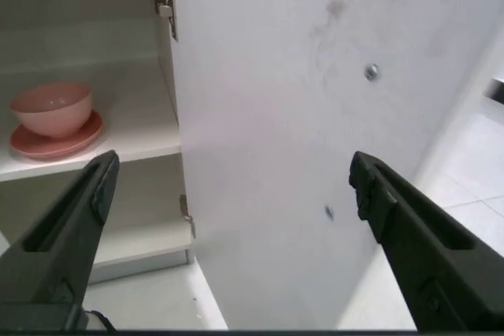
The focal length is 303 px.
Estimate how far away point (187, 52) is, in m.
0.375
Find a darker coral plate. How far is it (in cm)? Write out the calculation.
Position in the image: (57, 142)
Edges: (12, 148), (102, 130)
Size in pixels = sqrt((102 - 12)^2 + (148 - 130)^2) = 92 px
Actual size ≈ 15.4 cm
Distance = focal length * actual size / size in pixels = 303 * 15.4 / 92 = 50.7 cm
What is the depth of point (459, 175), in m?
1.045
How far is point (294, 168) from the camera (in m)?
0.224
